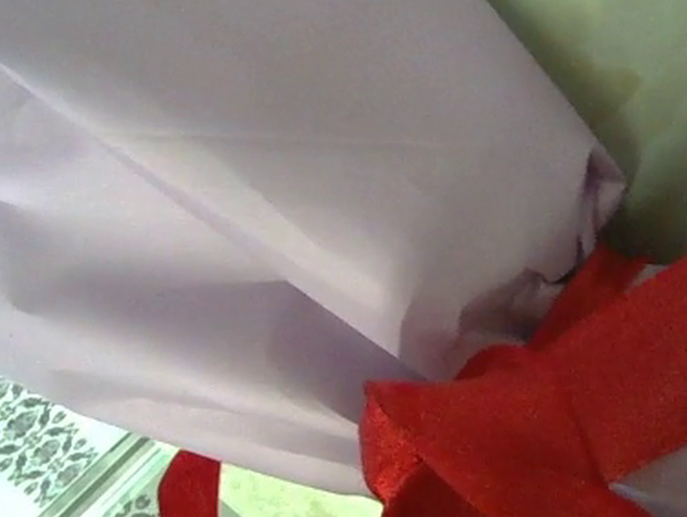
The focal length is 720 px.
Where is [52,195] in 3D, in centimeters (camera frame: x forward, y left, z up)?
(10.4, 4.1, 0.9)

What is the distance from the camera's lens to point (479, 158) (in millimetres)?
93

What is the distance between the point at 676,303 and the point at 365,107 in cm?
4.5

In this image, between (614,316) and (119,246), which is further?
(119,246)

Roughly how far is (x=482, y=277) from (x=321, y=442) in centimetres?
3.6

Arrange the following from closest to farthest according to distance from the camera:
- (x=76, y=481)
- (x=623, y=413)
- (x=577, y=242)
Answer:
(x=623, y=413)
(x=577, y=242)
(x=76, y=481)

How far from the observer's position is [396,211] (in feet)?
0.300

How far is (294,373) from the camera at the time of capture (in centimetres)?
10.4

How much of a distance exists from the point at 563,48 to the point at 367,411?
0.197 feet

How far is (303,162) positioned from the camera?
0.299ft

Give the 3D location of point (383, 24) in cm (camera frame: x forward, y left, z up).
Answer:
(9.6, -0.5, 3.0)

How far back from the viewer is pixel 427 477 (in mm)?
86

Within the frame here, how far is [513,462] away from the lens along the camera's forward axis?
3.18 inches

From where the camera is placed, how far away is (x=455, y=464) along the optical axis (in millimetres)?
80

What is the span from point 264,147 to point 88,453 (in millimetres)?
684

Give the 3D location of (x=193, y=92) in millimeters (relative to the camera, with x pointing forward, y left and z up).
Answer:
(90, 18, 20)

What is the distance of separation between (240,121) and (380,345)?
33mm

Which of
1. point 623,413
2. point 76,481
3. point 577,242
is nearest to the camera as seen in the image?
point 623,413

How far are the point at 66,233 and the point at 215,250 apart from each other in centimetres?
2.3

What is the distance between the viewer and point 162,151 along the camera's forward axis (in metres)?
0.089

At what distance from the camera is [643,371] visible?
3.11 inches
